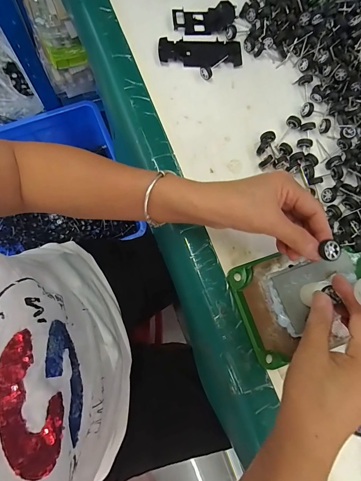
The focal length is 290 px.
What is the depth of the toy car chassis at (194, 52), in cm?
44.3
